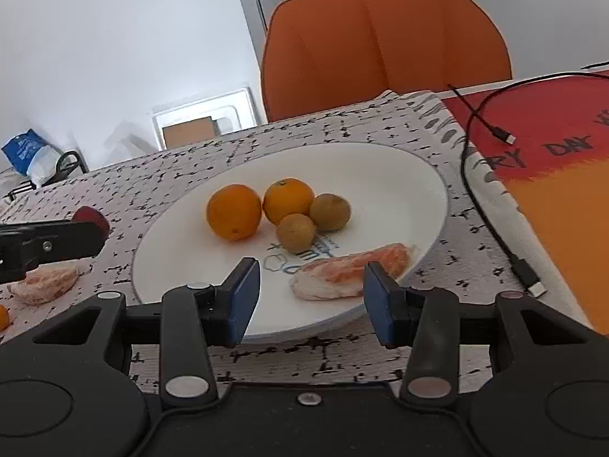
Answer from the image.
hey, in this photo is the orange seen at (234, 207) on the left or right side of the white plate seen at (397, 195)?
left
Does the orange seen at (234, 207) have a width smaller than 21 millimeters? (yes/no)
no
